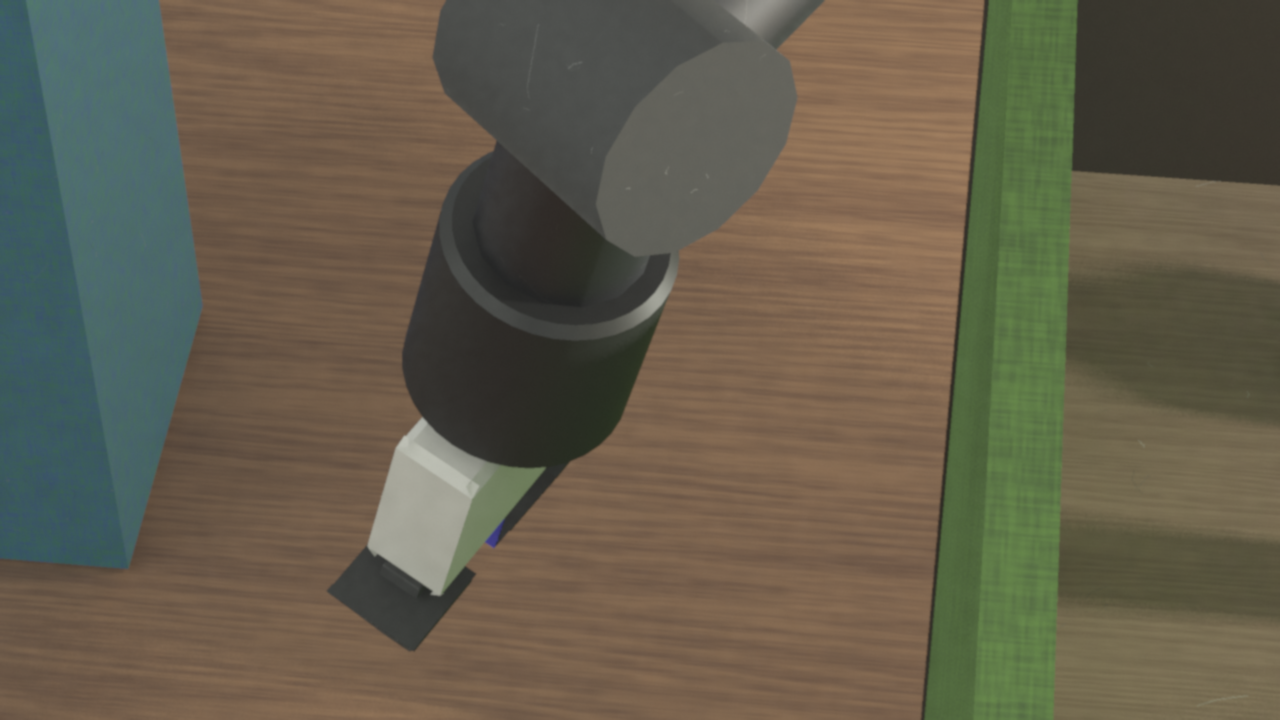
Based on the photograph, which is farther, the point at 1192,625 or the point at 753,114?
the point at 1192,625

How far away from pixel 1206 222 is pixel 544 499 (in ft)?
3.16

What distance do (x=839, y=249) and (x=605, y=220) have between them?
5.852 ft

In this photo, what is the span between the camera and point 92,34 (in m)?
2.19

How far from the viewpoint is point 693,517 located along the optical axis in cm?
244.1

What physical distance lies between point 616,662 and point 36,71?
59.8cm

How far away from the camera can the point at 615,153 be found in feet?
2.76

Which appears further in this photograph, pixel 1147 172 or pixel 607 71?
pixel 1147 172

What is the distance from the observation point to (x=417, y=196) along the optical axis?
267.6 cm

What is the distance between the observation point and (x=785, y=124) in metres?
0.88

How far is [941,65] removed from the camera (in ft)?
9.12

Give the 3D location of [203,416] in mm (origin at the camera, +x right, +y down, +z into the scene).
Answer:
(-327, 42, 2513)

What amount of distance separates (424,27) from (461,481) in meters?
1.87

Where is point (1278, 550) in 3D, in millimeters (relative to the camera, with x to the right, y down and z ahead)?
(272, 81, 1428)

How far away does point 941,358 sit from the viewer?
100.37 inches

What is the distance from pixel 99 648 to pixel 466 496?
1.43m

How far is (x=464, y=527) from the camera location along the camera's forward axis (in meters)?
0.99

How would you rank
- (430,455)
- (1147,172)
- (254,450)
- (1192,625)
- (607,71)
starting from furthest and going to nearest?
(254,450) > (1147,172) > (1192,625) > (430,455) > (607,71)

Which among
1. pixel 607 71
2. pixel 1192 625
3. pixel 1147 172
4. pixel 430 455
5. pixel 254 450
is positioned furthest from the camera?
pixel 254 450

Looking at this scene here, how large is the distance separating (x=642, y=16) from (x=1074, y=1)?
23.2cm

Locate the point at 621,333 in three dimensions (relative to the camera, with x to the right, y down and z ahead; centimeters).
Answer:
(-0.5, -0.7, 92.9)

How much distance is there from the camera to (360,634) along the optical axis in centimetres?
236.7
